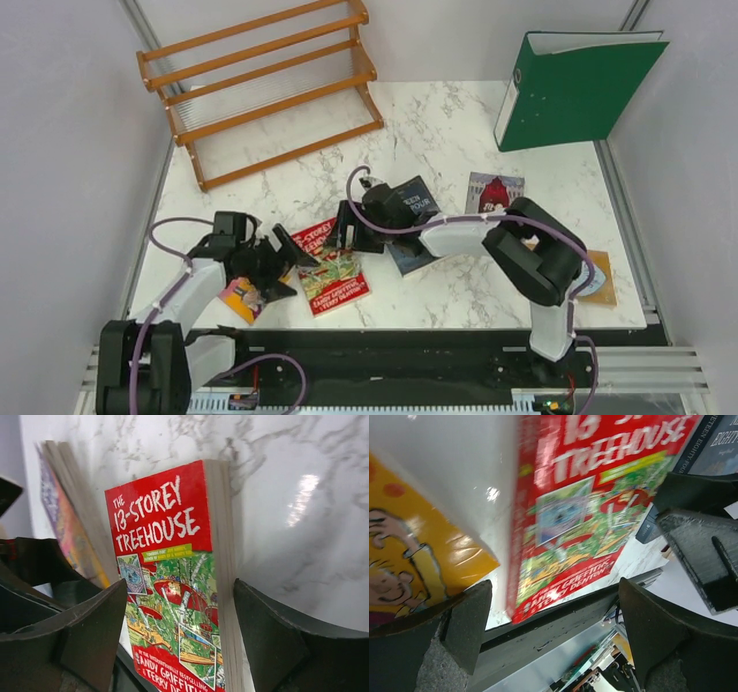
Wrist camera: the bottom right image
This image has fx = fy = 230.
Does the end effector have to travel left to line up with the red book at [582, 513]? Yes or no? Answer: no
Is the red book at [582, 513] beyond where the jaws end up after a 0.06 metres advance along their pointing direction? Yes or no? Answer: no
